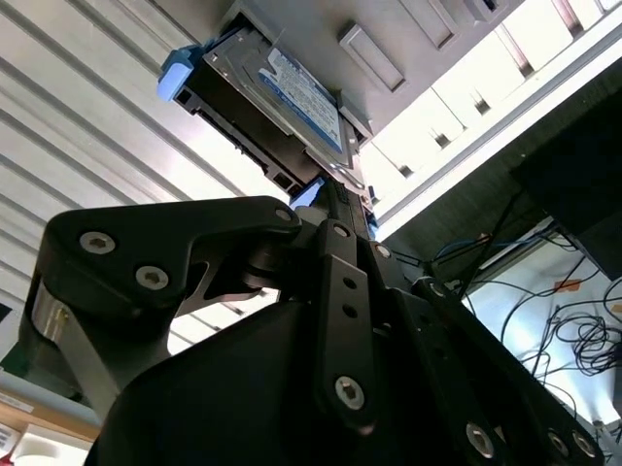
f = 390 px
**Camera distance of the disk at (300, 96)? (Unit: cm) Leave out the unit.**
21

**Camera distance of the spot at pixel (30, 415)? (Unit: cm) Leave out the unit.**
65

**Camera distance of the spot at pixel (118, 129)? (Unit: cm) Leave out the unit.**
32

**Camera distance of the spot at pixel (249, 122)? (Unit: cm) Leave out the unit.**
16

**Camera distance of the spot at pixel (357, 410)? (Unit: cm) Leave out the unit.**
6

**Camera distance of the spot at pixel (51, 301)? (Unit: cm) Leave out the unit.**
8

